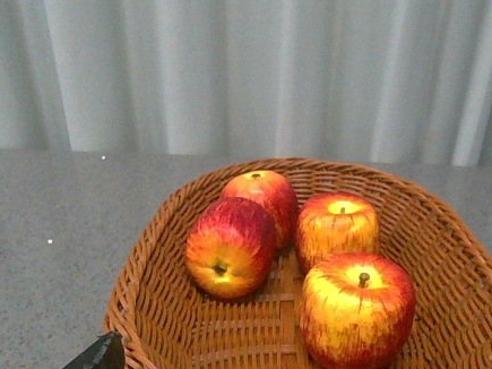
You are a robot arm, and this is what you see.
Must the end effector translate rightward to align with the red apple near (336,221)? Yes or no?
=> Yes.
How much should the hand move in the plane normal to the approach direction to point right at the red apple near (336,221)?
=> 4.4 centimetres to the right, 8.2 centimetres down.
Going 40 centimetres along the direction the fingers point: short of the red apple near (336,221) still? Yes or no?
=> No.
